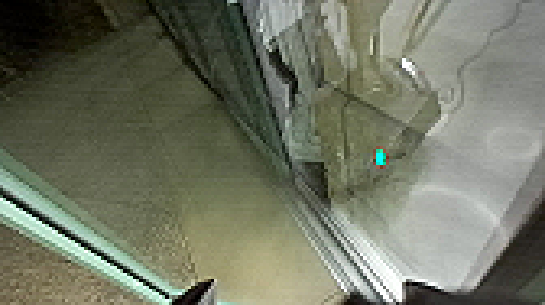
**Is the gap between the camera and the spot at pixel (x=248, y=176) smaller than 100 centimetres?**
Nope.

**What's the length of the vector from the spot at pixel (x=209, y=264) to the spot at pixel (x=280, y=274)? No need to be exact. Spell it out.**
Thirty-two centimetres.

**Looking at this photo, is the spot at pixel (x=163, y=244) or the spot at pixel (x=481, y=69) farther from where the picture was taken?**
The spot at pixel (x=163, y=244).

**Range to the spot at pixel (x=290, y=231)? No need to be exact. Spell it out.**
One hundred twenty-eight centimetres.

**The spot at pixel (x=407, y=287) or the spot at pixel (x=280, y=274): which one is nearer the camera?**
The spot at pixel (x=407, y=287).

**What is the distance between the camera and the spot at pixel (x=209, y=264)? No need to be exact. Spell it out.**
One hundred twenty-eight centimetres.

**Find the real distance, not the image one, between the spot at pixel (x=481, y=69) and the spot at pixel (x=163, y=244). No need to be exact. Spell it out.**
One hundred twenty-two centimetres.

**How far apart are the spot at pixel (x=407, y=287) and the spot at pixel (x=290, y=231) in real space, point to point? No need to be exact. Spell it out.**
One hundred twenty centimetres.

